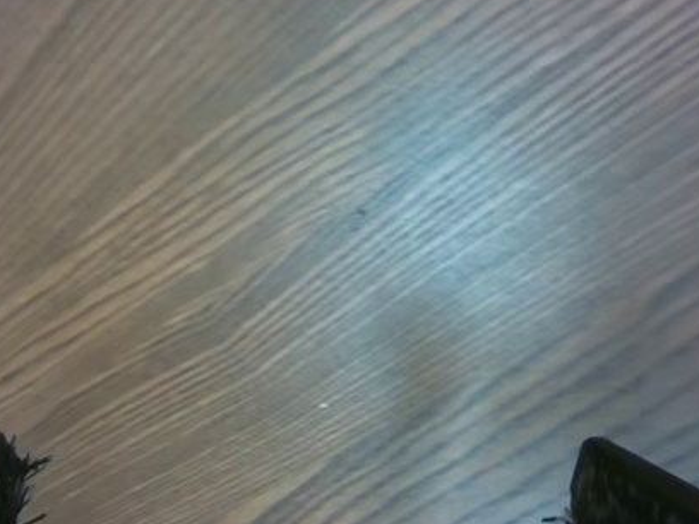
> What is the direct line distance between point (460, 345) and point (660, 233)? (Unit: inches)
3.4 inches
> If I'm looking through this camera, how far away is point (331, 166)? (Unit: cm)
25.3 centimetres
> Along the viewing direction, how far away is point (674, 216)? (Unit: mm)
214 millimetres
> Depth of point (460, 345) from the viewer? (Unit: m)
0.235 metres
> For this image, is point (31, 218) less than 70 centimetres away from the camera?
yes
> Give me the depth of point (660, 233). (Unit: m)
0.216 metres
